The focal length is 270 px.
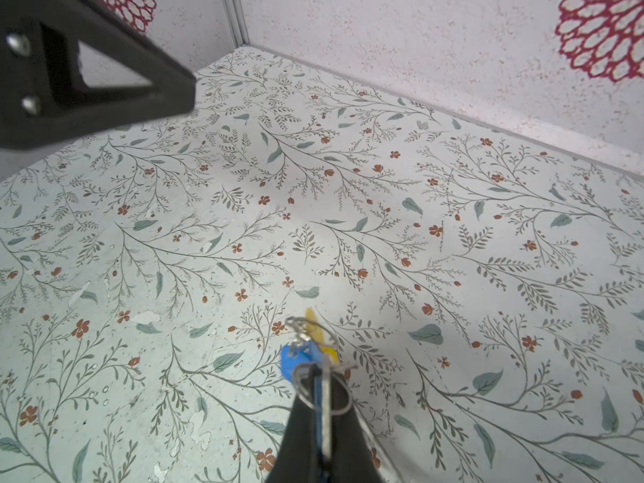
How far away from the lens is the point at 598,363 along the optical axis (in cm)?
25.2

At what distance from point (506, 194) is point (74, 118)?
1.441 feet

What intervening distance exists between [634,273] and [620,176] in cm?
15.4

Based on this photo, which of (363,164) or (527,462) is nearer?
(527,462)

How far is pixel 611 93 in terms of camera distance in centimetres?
36.3

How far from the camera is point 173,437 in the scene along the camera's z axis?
246 mm

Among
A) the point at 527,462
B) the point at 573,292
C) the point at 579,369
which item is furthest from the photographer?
the point at 573,292

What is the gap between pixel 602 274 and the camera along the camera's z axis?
0.296 m

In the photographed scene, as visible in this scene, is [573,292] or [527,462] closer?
[527,462]

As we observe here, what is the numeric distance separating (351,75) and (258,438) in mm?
626

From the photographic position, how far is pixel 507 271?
0.306m

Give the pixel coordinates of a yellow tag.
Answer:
(315, 330)

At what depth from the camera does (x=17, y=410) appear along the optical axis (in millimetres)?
266

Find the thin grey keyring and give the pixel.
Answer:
(350, 400)

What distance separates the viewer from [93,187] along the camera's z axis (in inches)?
16.79

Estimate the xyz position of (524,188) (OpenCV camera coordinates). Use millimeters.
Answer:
(278, -69, 367)

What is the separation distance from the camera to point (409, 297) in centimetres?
29.8

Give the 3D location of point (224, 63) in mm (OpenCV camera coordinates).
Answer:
(-228, -391, 625)

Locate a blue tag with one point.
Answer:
(291, 360)

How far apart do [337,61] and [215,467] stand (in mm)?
669
